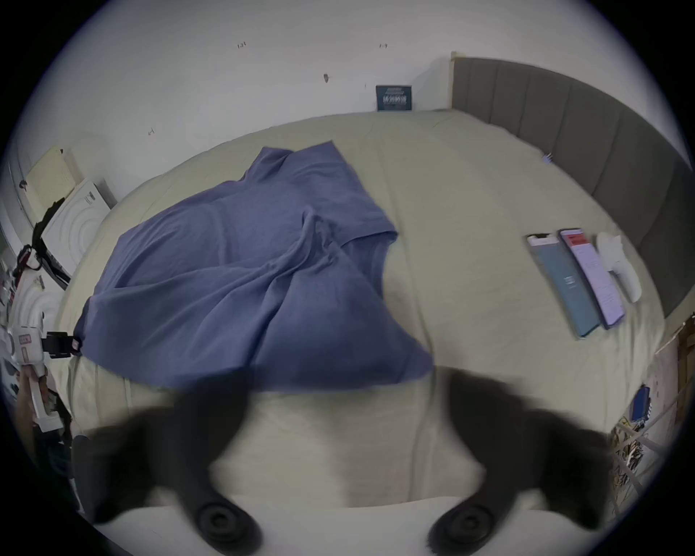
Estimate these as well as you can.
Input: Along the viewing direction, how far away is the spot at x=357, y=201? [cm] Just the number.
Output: 24.0
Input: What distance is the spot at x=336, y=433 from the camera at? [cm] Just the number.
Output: 11.4
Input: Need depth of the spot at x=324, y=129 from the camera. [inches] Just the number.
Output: 19.6
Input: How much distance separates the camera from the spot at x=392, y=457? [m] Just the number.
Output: 0.100
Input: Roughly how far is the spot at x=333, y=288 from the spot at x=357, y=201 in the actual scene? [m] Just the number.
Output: 0.114
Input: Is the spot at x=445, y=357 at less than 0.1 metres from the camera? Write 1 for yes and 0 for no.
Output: 0
